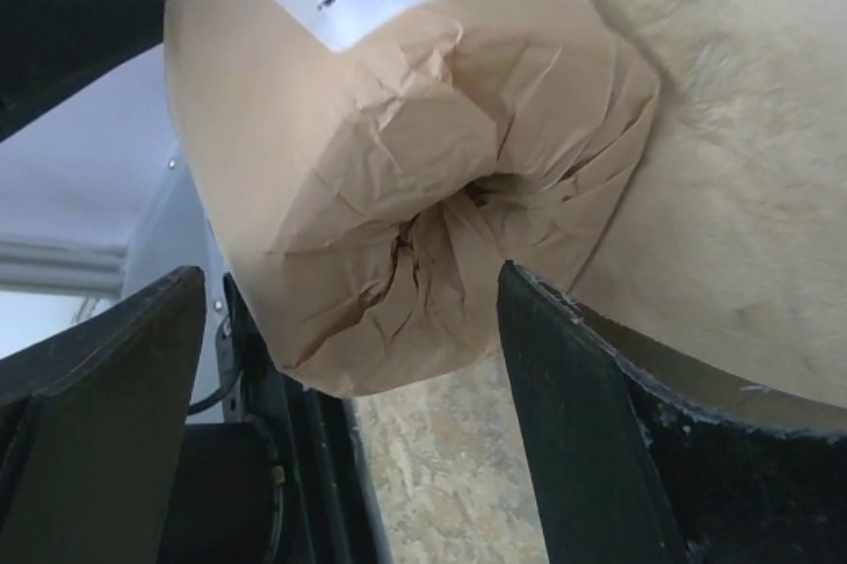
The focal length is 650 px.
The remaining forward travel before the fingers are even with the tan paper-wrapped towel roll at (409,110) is 0.8 centimetres.
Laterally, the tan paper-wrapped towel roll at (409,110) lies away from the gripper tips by 1.2 centimetres right.
